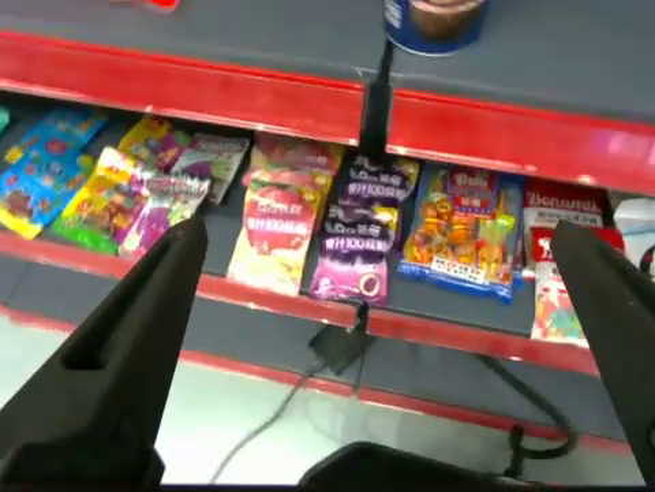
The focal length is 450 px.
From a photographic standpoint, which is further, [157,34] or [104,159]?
[104,159]

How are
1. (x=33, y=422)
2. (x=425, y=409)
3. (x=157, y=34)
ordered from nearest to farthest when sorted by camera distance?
(x=33, y=422) < (x=157, y=34) < (x=425, y=409)

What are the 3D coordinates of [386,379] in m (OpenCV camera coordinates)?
(0.132, 0.295, 0.976)

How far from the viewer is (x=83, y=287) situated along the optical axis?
1083 millimetres

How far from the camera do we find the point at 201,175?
29.21 inches

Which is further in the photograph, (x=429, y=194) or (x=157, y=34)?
(x=429, y=194)

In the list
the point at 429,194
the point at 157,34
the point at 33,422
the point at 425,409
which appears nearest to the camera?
the point at 33,422

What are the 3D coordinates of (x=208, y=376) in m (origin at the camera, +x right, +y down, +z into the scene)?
(-0.288, 0.316, 1.085)

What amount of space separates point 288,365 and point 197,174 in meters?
0.460

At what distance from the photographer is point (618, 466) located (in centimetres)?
92.4

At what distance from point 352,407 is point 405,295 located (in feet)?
1.641

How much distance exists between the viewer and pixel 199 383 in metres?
1.083

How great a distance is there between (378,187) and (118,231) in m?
0.424

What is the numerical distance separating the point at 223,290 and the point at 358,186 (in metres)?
0.263

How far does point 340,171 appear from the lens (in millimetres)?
726

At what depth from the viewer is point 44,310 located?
1085 mm

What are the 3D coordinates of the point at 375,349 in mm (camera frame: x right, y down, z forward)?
(110, 233, 998)

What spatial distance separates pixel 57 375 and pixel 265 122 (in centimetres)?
24.6

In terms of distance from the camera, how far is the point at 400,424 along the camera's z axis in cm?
99.7

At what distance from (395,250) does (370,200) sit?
9.2 cm

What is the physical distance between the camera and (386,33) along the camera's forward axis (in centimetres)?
28.5

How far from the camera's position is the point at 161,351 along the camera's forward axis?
0.317 feet

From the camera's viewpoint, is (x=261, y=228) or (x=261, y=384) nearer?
(x=261, y=228)
